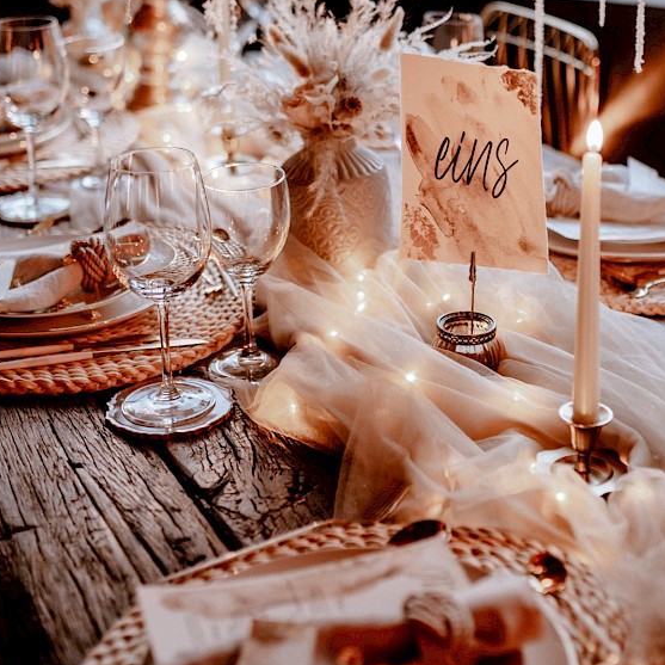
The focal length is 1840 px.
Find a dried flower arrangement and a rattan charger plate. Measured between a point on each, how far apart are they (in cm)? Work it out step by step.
Dried flower arrangement: at (331, 61), depth ≈ 175.9 cm
Rattan charger plate: at (68, 377), depth ≈ 161.0 cm
Gap in the image plane ≈ 36.6 cm
Depth gap = 175.9 − 161.0 = 14.9 cm
Distance = √(gap in the image plane² + depth gap²) = √(36.6² + 14.9²) = 39.5 cm
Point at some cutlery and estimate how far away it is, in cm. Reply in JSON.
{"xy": [79, 355], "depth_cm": 164.3}
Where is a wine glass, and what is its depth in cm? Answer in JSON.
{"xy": [161, 271], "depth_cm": 153.9}
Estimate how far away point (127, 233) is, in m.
1.522
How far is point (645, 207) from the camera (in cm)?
193.3
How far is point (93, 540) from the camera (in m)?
1.399
